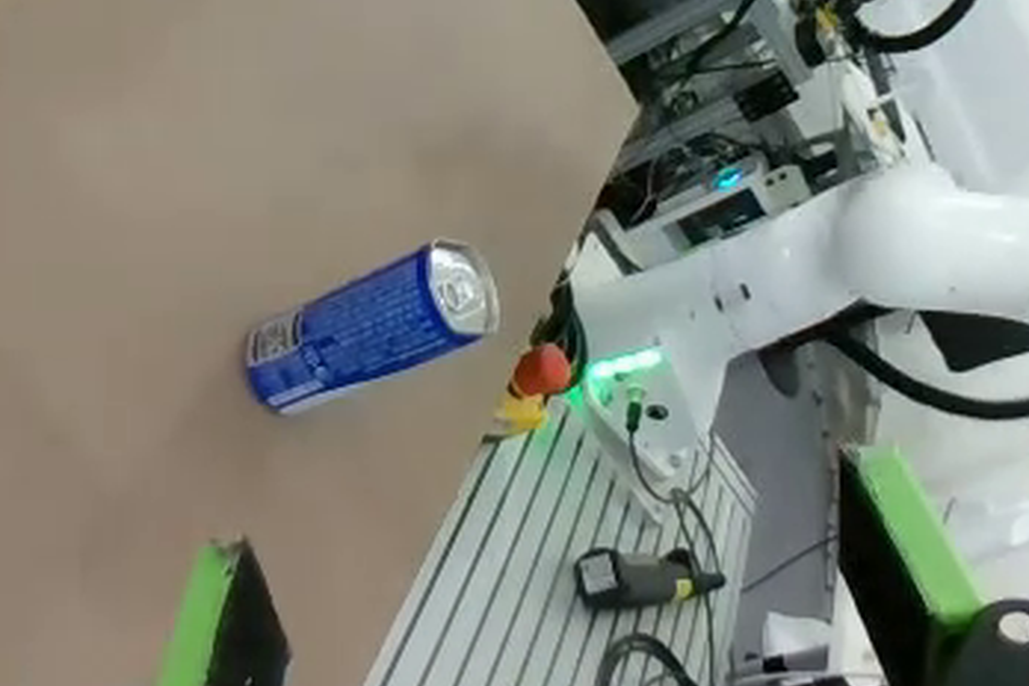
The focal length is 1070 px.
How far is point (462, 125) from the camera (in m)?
0.805
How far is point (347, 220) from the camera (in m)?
0.646
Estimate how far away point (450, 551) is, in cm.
78.5
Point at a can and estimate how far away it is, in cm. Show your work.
Pixel: (418, 308)
Edge pixels: (349, 284), (392, 375)
Size in the image = √((392 − 349)² + (375 − 284)²) = 101 px
Real size ≈ 4.7 cm
Depth = focal length × real size / size in the image = 1070 × 4.7 / 101 = 49.8 cm
